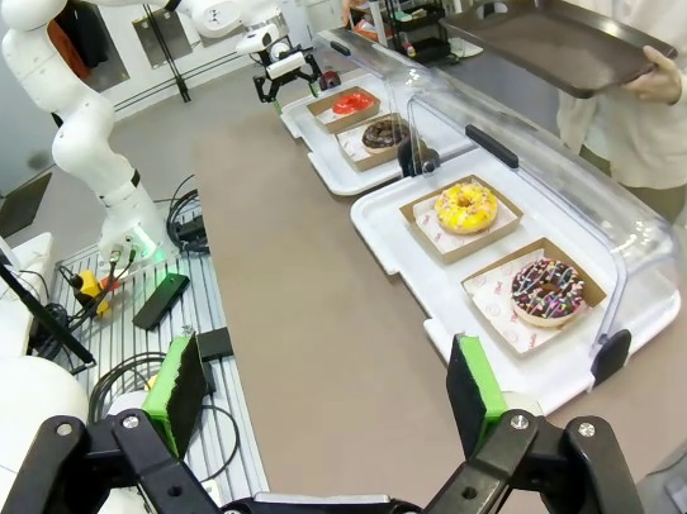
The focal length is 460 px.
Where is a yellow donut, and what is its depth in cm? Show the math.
Position in the image: (468, 204)
Edges: (436, 208), (496, 208)
Size in the image = 496 - 436 = 60 px
Real size ≈ 9.1 cm
Distance = focal length × real size / size in the image = 460 × 9.1 / 60 = 69.8 cm
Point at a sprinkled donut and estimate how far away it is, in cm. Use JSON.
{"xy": [546, 289], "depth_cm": 49.6}
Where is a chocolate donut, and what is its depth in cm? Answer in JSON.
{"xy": [385, 133], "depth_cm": 88.8}
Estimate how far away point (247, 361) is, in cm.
60.3
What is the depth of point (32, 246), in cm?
120.8
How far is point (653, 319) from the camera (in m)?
0.43
